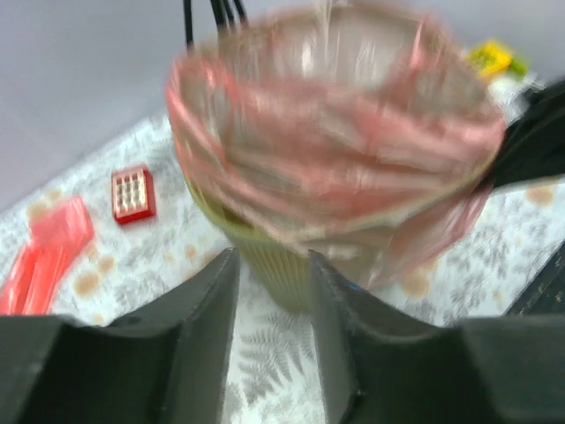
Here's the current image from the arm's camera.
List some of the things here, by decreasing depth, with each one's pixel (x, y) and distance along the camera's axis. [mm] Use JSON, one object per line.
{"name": "yellow object", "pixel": [492, 58], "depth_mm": 662}
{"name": "red plastic package", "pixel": [56, 238], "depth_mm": 591}
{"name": "red box", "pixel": [132, 189], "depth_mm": 589}
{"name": "green trash bin", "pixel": [284, 273], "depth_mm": 304}
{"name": "pink plastic bag", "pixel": [358, 135], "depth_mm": 271}

